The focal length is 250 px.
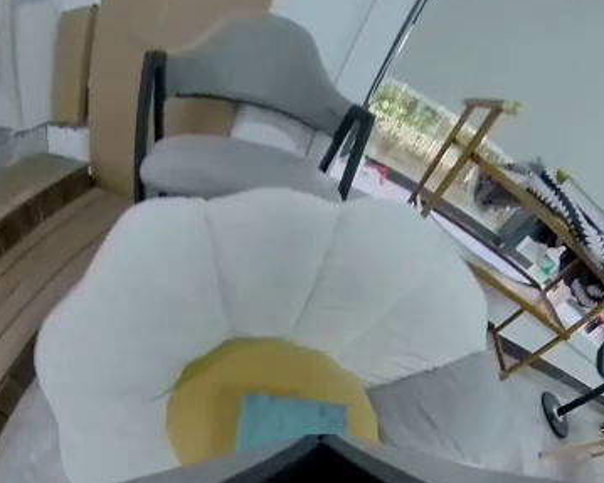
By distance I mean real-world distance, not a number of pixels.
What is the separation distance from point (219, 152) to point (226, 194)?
7.26 inches

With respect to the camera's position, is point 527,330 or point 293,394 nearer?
point 293,394

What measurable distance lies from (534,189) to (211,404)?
0.880 metres

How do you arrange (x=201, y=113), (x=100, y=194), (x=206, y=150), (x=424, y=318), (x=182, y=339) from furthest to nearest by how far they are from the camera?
(x=100, y=194) → (x=201, y=113) → (x=206, y=150) → (x=424, y=318) → (x=182, y=339)

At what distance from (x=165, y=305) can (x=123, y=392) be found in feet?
0.513

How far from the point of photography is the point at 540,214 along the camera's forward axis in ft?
1.516

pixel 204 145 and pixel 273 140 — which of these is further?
pixel 273 140

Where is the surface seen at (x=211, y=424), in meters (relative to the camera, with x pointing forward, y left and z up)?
(0.322, 0.153, -0.283)

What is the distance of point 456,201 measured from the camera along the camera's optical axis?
107.1 cm

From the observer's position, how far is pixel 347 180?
64.5 centimetres

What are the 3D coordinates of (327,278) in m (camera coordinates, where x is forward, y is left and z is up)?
(0.517, -0.052, -0.075)

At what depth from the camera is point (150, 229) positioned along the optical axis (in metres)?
0.404

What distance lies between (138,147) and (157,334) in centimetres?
38.1

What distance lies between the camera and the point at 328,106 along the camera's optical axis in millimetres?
712

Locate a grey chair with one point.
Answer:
[258, 69]

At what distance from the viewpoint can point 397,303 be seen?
50.5 cm

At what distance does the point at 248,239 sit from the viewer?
471 millimetres

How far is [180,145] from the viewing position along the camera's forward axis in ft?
1.912
